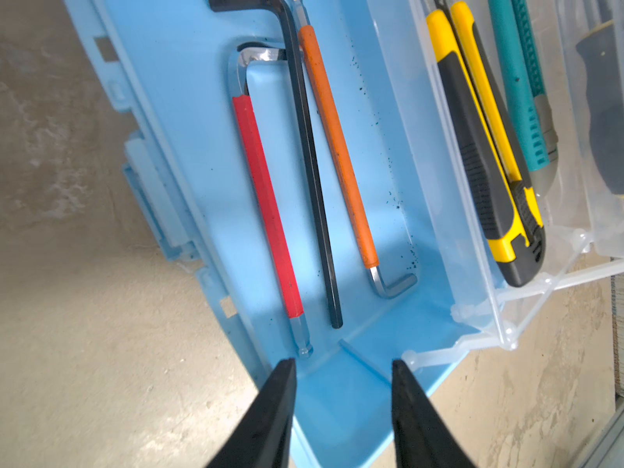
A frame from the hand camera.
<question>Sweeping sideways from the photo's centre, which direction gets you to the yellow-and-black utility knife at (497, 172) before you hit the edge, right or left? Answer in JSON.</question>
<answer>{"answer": "right"}</answer>
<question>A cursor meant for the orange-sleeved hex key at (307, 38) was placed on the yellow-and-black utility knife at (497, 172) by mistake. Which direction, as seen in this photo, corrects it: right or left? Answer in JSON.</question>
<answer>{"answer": "left"}</answer>
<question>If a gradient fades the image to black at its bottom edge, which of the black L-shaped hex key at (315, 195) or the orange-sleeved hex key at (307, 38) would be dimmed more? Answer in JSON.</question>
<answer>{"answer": "the black L-shaped hex key"}</answer>
